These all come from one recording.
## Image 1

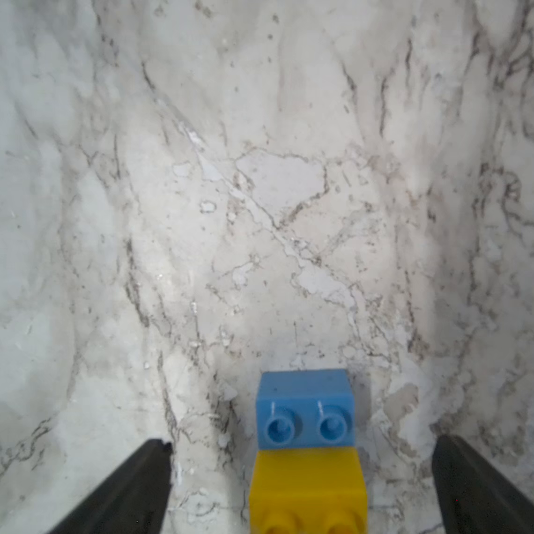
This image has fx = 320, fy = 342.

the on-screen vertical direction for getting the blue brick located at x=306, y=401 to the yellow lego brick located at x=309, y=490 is down
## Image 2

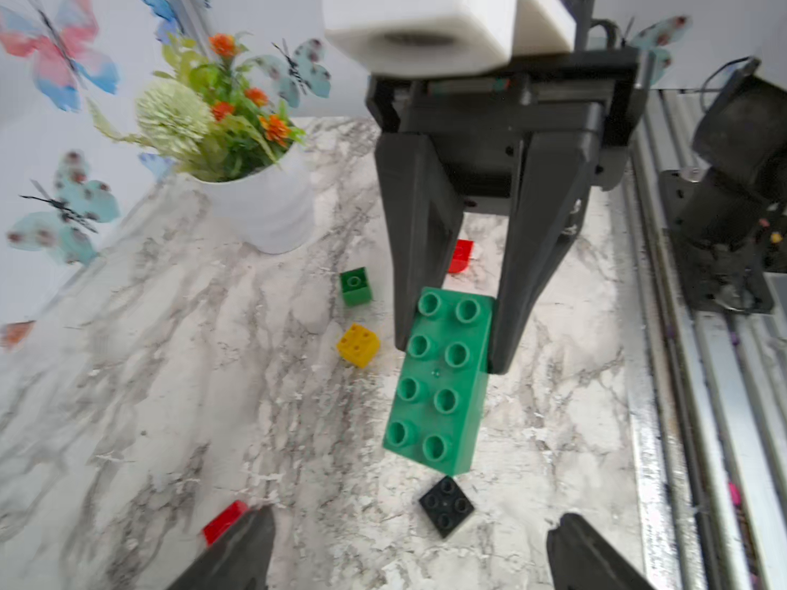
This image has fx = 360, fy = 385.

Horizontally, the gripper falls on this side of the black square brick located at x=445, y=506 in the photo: left
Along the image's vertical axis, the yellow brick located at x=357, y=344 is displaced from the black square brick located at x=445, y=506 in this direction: up.
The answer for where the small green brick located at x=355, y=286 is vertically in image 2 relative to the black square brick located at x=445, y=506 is up.
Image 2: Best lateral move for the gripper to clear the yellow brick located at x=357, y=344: right.
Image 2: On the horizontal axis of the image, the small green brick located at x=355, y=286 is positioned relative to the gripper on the left.
